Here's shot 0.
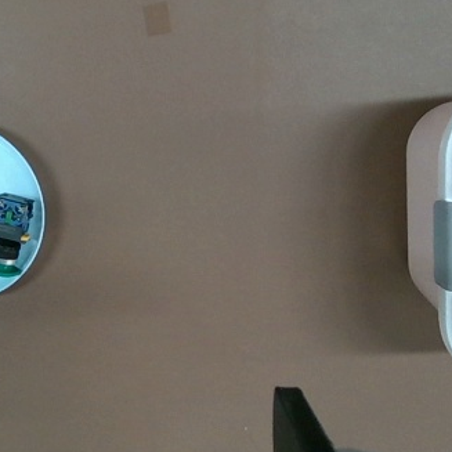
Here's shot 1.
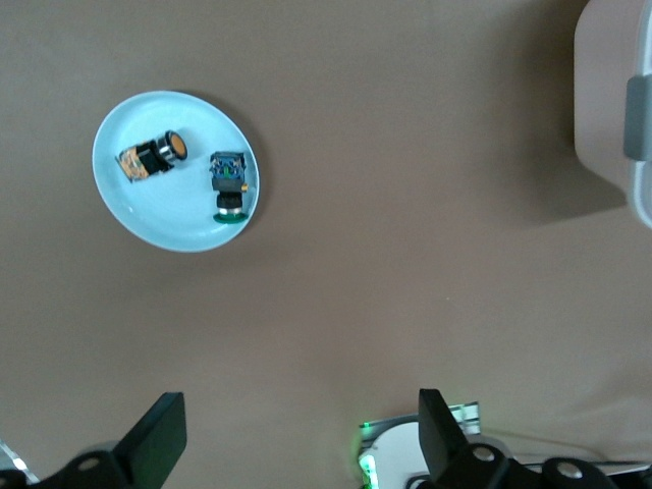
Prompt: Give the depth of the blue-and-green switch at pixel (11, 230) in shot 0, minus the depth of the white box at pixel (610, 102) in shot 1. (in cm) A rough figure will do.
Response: 19 centimetres.

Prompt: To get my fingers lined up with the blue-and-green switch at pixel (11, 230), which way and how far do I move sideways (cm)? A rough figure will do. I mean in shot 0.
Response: Left by 13 centimetres.

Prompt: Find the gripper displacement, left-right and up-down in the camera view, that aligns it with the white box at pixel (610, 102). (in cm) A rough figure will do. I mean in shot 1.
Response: Right by 25 centimetres / up by 17 centimetres.

